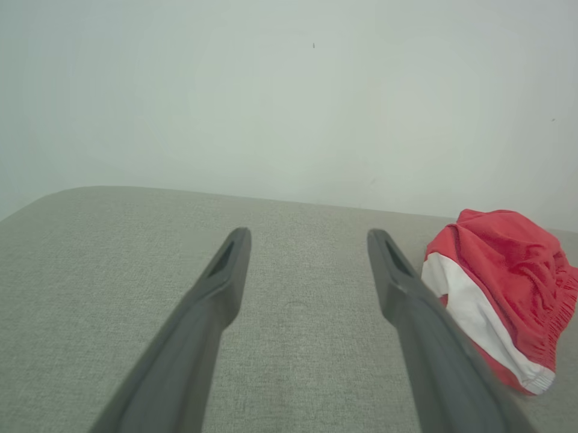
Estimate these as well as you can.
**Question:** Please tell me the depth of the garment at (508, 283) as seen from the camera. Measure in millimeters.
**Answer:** 243 mm.

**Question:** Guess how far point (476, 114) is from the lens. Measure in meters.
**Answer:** Maybe 0.604 m.

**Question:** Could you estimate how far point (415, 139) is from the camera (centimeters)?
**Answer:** Close to 62.3 cm.

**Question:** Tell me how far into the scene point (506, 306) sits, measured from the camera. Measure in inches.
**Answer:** About 8.8 in from the camera.

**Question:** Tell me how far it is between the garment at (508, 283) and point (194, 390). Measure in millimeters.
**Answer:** They're about 277 mm apart.

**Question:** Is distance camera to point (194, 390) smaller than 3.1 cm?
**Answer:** no

